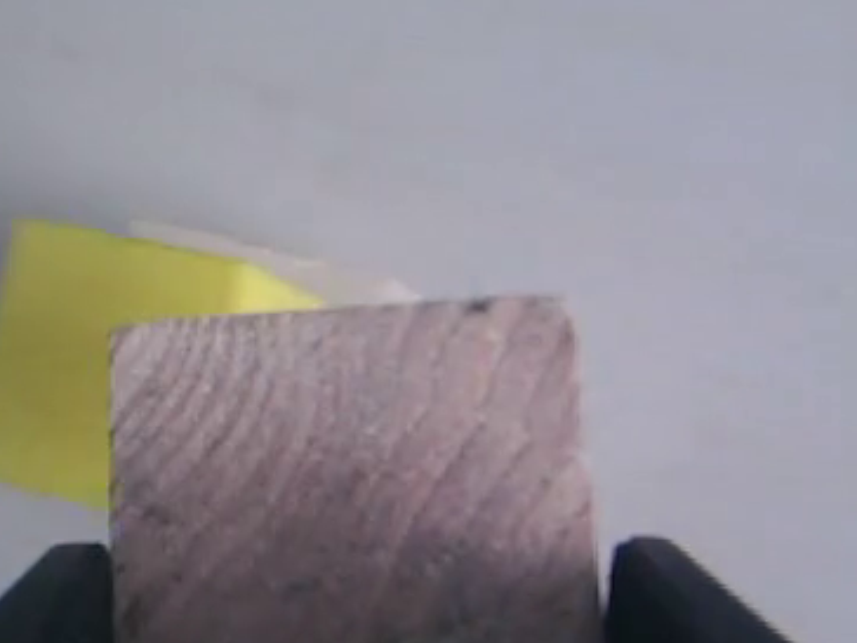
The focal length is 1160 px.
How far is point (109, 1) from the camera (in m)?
0.43
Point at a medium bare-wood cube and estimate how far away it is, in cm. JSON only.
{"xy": [359, 611], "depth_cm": 10.0}
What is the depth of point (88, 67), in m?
0.43
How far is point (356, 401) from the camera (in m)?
0.11
